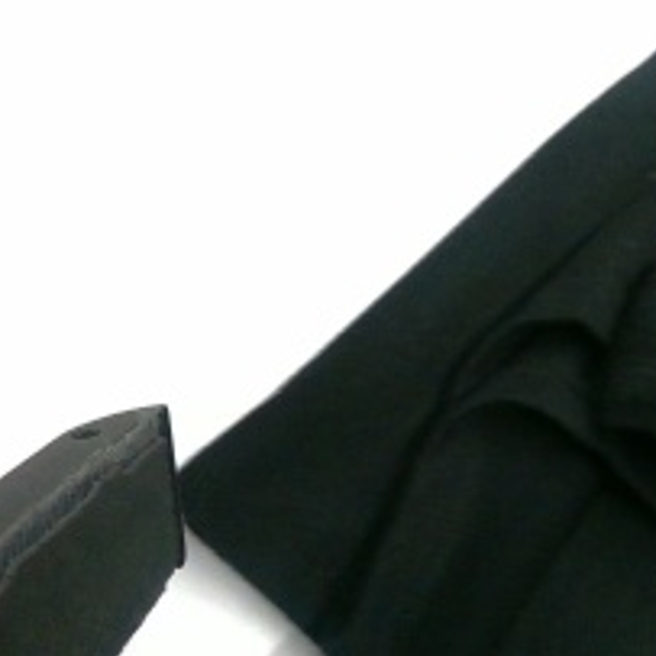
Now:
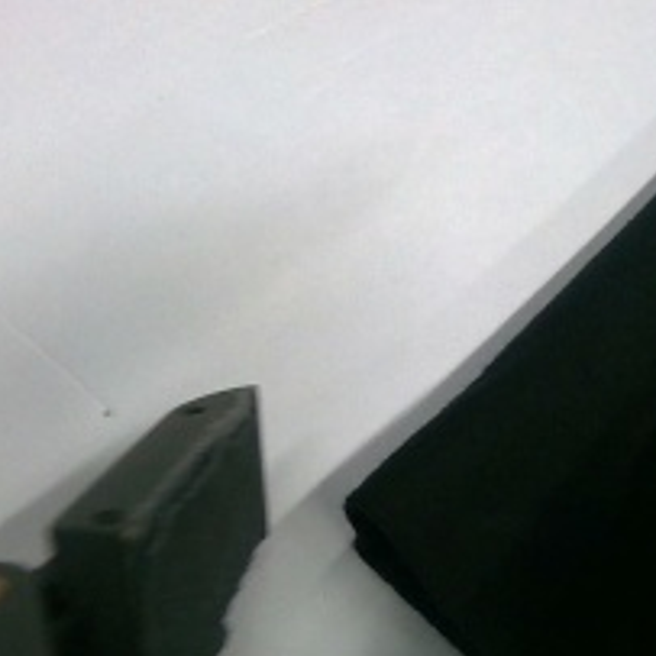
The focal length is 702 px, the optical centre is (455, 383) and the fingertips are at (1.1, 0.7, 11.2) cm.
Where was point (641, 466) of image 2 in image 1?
[406, 452]
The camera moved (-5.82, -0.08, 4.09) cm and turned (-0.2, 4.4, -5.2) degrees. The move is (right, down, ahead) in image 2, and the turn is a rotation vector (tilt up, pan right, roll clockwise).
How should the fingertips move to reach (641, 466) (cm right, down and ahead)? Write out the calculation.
Same point in image 1: (406, 452)
Lens distortion: small
Corrected for the turn = (406, 452) rotated by (0.2, -4.4, 5.2) degrees = (346, 443)
Parallax in x = 346 - 641 = -295 px
Pixels from centre = 346 - 455 = -109 px
Depth = (focal length * move right - pixels from centre * move ahead) / parallax = (702 * (-5.82) - (-109) * 4.09) / (-295) = (-4085.64 - (-445.81)) / (-295) = -3639.83 / (-295) = 12.3 cm
Right of the camera = (x - centre x) * depth / focal length = (641 - 455) * 12.3 / 702 = 3.3 cm
Down from the camera = (y - centre y) * depth / focal length = (466 - 383) * 12.3 / 702 = 1.5 cm
Offset = (right, down, depth) - fingertips = (3.3, 1.5, 12.3) - (1.1, 0.7, 11.2) = (2.2, 0.8, 1.1) cm
Between the fingers? maybe
